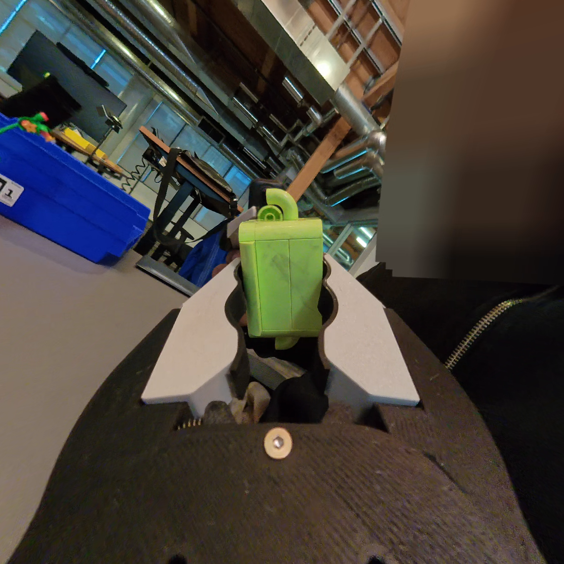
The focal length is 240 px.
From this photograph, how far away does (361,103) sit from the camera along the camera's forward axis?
2.451 metres

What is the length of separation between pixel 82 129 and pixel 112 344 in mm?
5130

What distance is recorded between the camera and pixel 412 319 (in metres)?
0.255

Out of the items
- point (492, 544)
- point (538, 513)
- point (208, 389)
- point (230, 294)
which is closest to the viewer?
point (492, 544)

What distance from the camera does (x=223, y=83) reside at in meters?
4.032

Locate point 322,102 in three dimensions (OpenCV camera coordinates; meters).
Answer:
(0.433, -1.898, 2.500)

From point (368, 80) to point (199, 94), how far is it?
10.752 feet

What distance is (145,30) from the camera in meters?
4.046

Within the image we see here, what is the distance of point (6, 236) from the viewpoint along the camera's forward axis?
0.274 m

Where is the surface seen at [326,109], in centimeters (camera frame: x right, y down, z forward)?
(54.3, -210.1, 288.5)

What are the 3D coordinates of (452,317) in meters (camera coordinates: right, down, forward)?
(0.163, 0.033, 0.226)

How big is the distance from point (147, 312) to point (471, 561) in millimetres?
365

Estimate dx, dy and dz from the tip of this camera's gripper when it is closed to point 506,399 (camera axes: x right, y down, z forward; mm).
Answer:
(155, 95, 10)

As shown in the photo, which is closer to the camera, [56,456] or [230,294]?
[230,294]

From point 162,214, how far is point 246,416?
158.3 centimetres

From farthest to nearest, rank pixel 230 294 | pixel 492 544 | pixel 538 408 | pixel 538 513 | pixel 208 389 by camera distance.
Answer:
pixel 538 408
pixel 538 513
pixel 230 294
pixel 208 389
pixel 492 544

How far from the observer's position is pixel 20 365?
0.507 feet

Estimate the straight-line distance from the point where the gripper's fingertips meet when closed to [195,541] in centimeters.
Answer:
12.8

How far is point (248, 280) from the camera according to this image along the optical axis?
0.119m

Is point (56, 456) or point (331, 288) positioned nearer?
point (331, 288)

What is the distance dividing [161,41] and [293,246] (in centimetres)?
585.1

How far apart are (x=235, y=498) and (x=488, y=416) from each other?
0.659ft

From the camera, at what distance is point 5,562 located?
0.289 feet

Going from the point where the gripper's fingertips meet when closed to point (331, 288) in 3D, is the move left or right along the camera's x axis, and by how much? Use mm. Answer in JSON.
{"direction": "right", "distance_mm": 22}

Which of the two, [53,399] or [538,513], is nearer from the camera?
[538,513]

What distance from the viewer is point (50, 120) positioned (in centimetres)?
168.4
